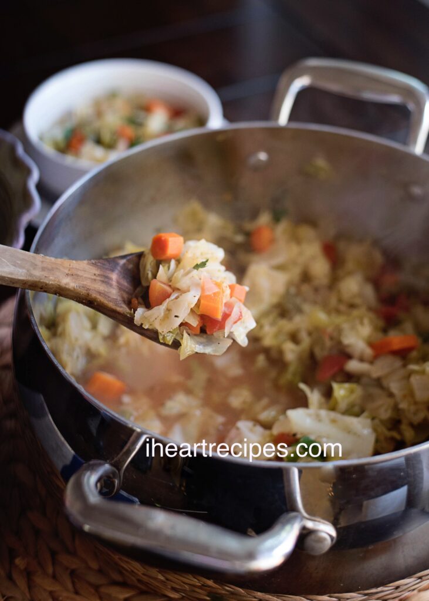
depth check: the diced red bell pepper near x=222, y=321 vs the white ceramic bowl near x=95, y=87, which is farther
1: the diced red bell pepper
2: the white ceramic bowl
2: the white ceramic bowl
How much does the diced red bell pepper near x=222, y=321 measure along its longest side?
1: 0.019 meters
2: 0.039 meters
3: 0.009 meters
1: 0.019 meters
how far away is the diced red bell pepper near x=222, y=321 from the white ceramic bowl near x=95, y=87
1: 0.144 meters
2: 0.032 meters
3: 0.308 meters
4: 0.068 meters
3: 0.308 meters
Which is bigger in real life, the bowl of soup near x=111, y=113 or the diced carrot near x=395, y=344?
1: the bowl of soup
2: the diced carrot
1: the bowl of soup
